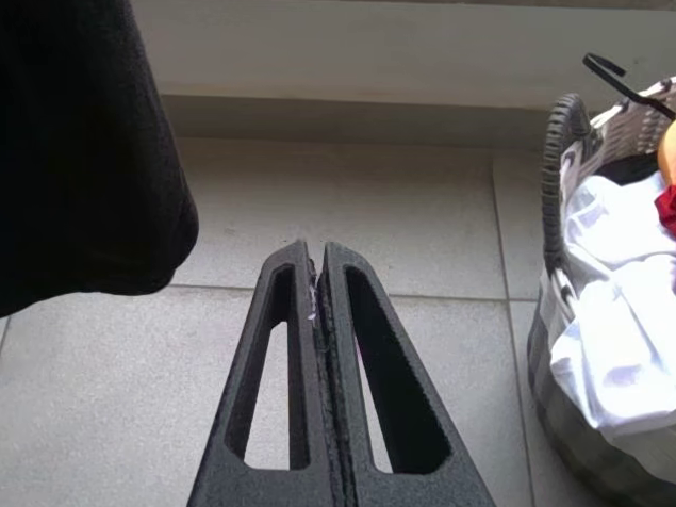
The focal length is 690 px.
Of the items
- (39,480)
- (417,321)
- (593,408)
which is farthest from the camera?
(417,321)

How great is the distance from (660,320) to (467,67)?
0.464m

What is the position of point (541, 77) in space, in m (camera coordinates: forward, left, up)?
(0.860, -0.233, 0.205)

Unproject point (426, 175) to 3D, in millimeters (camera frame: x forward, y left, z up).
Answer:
(950, -112, 103)

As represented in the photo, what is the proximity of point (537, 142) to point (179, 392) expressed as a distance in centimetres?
56.9

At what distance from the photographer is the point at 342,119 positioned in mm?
920

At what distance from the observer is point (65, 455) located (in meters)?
0.701

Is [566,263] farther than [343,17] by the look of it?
No

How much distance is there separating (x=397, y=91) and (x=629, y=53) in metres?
0.257

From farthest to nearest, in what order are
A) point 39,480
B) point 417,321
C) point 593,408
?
point 417,321
point 39,480
point 593,408

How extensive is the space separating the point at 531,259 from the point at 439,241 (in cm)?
11.5

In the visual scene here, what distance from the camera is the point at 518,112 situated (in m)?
0.911

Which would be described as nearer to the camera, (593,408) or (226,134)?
(593,408)

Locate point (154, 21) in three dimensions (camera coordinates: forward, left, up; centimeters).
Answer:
(78.5, 21.1, 26.4)

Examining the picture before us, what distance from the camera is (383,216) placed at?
910 mm

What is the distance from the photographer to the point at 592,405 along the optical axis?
0.440 metres

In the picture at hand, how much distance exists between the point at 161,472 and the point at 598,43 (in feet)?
2.195

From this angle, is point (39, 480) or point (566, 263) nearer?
point (566, 263)

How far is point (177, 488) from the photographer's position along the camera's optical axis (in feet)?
2.301

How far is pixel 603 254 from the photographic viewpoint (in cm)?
52.0

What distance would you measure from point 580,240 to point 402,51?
383 millimetres

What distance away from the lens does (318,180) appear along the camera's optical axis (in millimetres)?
927

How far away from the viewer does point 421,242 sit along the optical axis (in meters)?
0.894
